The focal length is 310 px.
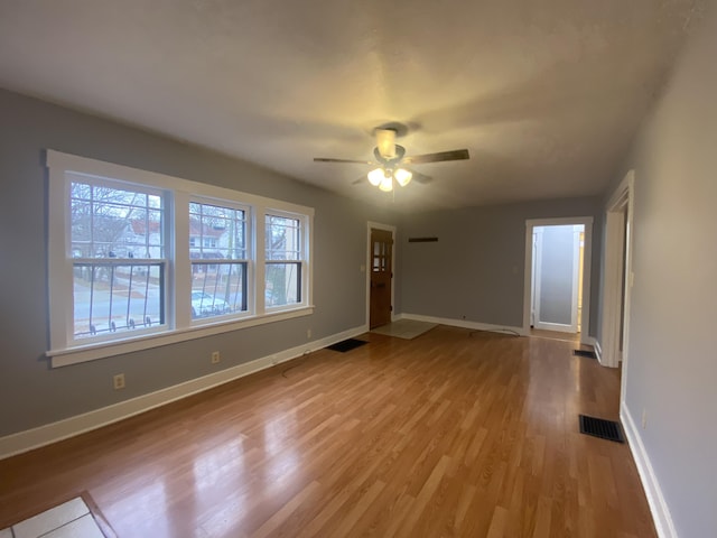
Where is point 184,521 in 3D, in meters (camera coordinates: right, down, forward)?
(-0.89, 1.30, 1.60)

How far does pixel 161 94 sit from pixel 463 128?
217 centimetres

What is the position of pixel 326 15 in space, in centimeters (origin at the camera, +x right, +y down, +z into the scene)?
(-14, -111, 136)

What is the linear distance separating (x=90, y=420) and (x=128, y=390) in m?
0.29

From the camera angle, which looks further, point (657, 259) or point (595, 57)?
point (657, 259)

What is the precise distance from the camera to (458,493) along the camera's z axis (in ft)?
5.92

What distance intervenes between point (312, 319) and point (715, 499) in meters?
3.91

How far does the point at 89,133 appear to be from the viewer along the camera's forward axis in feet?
7.80

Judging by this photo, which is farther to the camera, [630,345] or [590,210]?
[590,210]

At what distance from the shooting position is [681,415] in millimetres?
1431

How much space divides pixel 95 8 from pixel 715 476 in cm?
302

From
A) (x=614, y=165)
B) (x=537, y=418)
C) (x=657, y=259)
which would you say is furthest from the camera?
(x=614, y=165)

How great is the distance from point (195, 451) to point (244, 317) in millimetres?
1576

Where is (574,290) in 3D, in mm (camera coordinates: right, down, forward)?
(4027, 408, 5828)

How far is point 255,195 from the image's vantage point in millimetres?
3605

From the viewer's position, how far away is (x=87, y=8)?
1354 millimetres

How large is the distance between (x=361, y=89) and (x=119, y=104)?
5.69 ft

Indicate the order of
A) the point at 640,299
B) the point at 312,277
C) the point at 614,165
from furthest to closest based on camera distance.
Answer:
1. the point at 312,277
2. the point at 614,165
3. the point at 640,299

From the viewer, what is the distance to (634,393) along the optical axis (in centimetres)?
233

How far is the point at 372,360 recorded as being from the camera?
414 cm

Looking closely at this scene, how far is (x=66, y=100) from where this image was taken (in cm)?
217

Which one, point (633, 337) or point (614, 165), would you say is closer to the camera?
point (633, 337)

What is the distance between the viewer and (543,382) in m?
3.44
